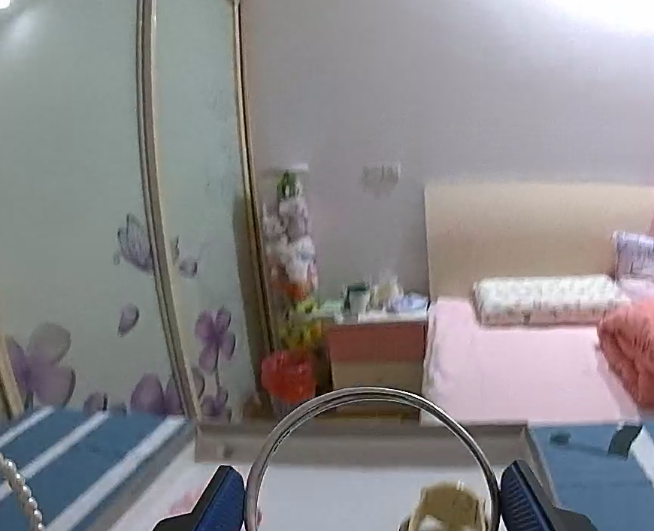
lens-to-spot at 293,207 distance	7.2 feet
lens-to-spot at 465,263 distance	7.0 feet
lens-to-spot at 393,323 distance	6.5 feet
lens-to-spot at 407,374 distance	6.5 feet
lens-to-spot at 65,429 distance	1.8 feet
